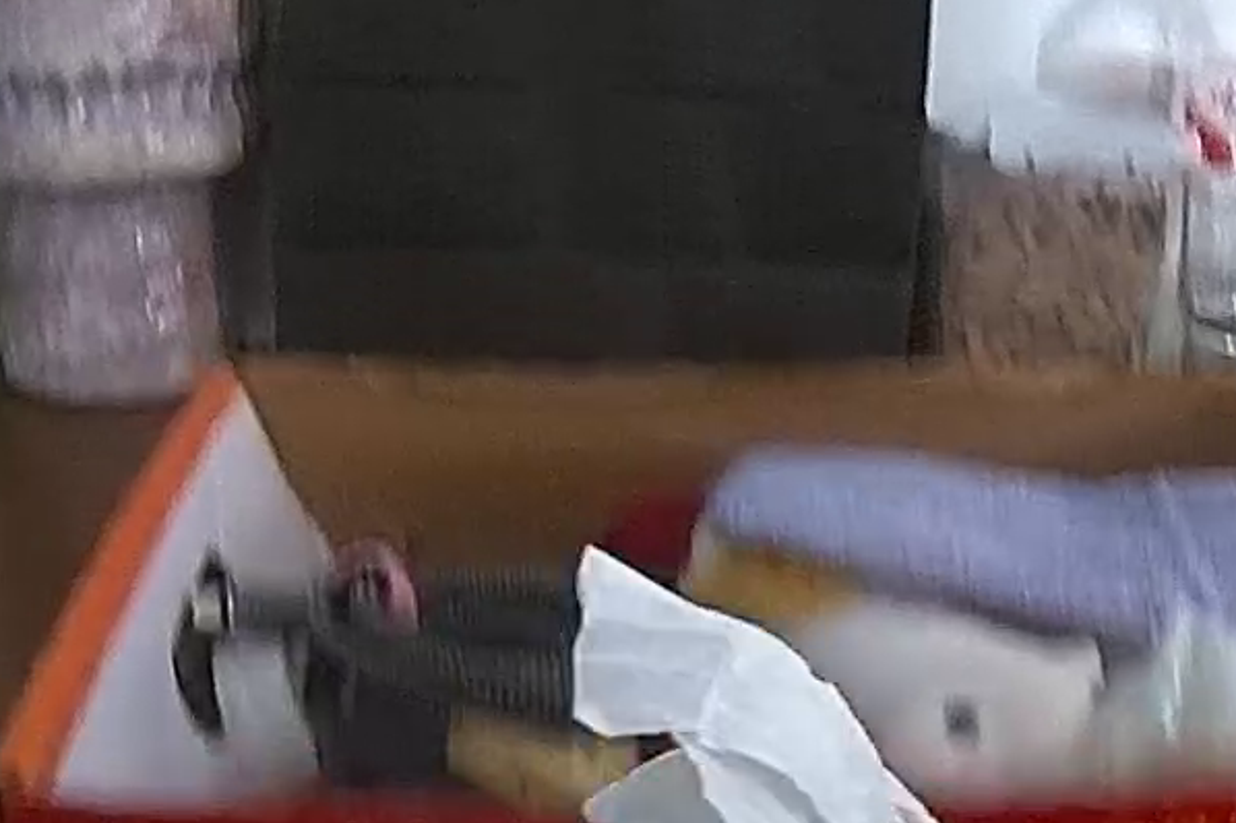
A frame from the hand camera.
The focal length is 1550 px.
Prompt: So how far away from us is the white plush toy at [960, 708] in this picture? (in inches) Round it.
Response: 13 in

